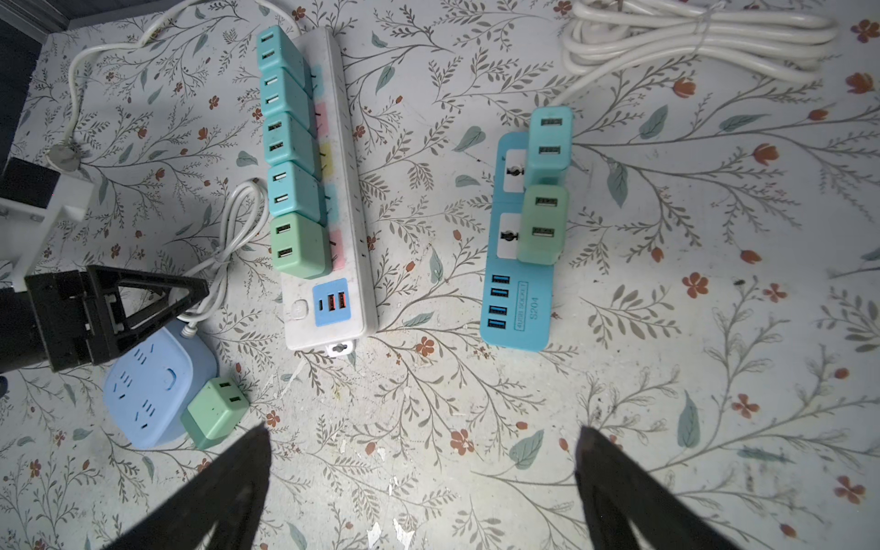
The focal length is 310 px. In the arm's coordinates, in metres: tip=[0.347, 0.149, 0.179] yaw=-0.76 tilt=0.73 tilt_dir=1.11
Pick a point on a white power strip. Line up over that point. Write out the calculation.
White power strip: pixel (334, 337)
Where the gripper would land: (473, 380)
Offset right in the picture: about -0.112 m
Offset up in the picture: about 0.034 m
Picture right, in the arm's axes = (cos(yaw), sin(yaw)) = (cos(-0.76), sin(-0.76)) = (0.725, -0.689)
Picture up, in the arm's axes = (-sin(yaw), cos(yaw)) = (0.689, 0.725)
Move = offset right * picture right + offset up * picture up = -0.112 * (0.725, -0.689) + 0.034 * (0.689, 0.725) = (-0.058, 0.102) m
New position = tip + move = (0.347, 0.149) + (-0.058, 0.102) = (0.289, 0.251) m
Length of the move = sqrt((-0.058)^2 + 0.102^2) = 0.117 m
Lined up already (within 0.02 m)? 0.117 >= 0.02, so no
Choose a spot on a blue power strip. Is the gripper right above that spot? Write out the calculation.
Blue power strip: pixel (518, 287)
Where the gripper would land: (473, 380)
Offset right in the picture: about 0.038 m
Offset up in the picture: about 0.066 m
Picture right, in the arm's axes = (cos(yaw), sin(yaw)) = (cos(-0.76), sin(-0.76)) = (0.725, -0.689)
Picture up, in the arm's axes = (-sin(yaw), cos(yaw)) = (0.689, 0.725)
Move = offset right * picture right + offset up * picture up = 0.038 * (0.725, -0.689) + 0.066 * (0.689, 0.725) = (0.073, 0.022) m
New position = tip + move = (0.347, 0.149) + (0.073, 0.022) = (0.420, 0.171) m
Length of the move = sqrt(0.073^2 + 0.022^2) = 0.076 m
Lined up (within 0.02 m)? 0.076 >= 0.02, so no
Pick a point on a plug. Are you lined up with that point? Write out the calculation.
Plug: pixel (545, 199)
Where the gripper would land: (473, 380)
Offset right in the picture: about 0.057 m
Offset up in the picture: about 0.109 m
Picture right, in the arm's axes = (cos(yaw), sin(yaw)) = (cos(-0.76), sin(-0.76)) = (0.725, -0.689)
Picture up, in the arm's axes = (-sin(yaw), cos(yaw)) = (0.689, 0.725)
Move = offset right * picture right + offset up * picture up = 0.057 * (0.725, -0.689) + 0.109 * (0.689, 0.725) = (0.116, 0.040) m
New position = tip + move = (0.347, 0.149) + (0.116, 0.040) = (0.463, 0.189) m
Length of the move = sqrt(0.116^2 + 0.040^2) = 0.123 m
Lined up (within 0.02 m)? 0.123 >= 0.02, so no
